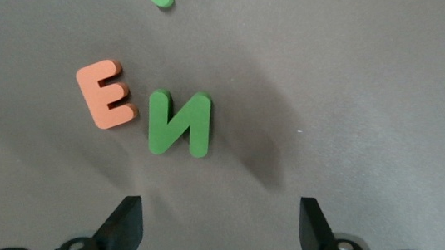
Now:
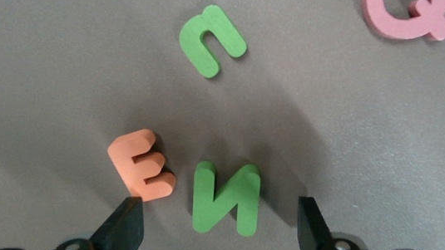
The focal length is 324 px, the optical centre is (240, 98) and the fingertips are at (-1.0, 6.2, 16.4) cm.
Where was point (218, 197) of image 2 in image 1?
[171, 119]
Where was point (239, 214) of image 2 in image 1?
[191, 136]
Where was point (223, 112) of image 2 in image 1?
[177, 42]
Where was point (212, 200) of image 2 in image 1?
[166, 123]
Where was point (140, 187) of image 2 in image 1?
[104, 112]
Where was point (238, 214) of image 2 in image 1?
[190, 136]
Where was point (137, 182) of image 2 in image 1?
[102, 106]
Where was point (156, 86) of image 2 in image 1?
[115, 18]
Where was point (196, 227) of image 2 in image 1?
[152, 149]
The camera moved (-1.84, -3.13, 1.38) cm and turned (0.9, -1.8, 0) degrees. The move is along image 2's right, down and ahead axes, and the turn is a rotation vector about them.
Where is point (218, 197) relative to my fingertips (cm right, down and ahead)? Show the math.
In image 1: (171, 119)
Lens distortion: small
With the camera's turn undone = (171, 119) rotated by (-0.9, 1.8, 0) degrees = (182, 124)
Disparity in y = 124 - 197 = -73 px
Pixels from centre = 124 - 98 = 26 px
Depth = (focal length * move down - pixels from centre * move ahead) / disparity = (324 * (-3.13) - 26 * 1.38) / (-73) = (-1014.12 - 35.88) / (-73) = -1050 / (-73) = 14.4 cm
Right of the camera = (x - centre x) * depth / focal length = (218 - 240) * 14.4 / 324 = -1.0 cm
Down from the camera = (y - centre y) * depth / focal length = (197 - 98) * 14.4 / 324 = 4.4 cm
Offset = (right, down, depth) - fingertips = (-1.0, 4.4, 14.4) - (-1.0, 6.2, 16.4) = (0.0, -1.8, -2.0) cm
Between the fingers? no
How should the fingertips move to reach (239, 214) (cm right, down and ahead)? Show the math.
In image 1: (191, 136)
Lens distortion: small
With the camera's turn undone = (191, 136) rotated by (-0.9, 1.8, 0) degrees = (201, 141)
Disparity in y = 141 - 214 = -73 px
Pixels from centre = 141 - 98 = 43 px
Depth = (focal length * move down - pixels from centre * move ahead) / disparity = (324 * (-3.13) - 43 * 1.38) / (-73) = (-1014.12 - 59.34) / (-73) = -1073.46 / (-73) = 14.7 cm
Right of the camera = (x - centre x) * depth / focal length = (239 - 240) * 14.7 / 324 = 0.0 cm
Down from the camera = (y - centre y) * depth / focal length = (214 - 98) * 14.7 / 324 = 5.3 cm
Offset = (right, down, depth) - fingertips = (0.0, 5.3, 14.7) - (-1.0, 6.2, 16.4) = (1.0, -0.9, -1.7) cm
Between the fingers? maybe
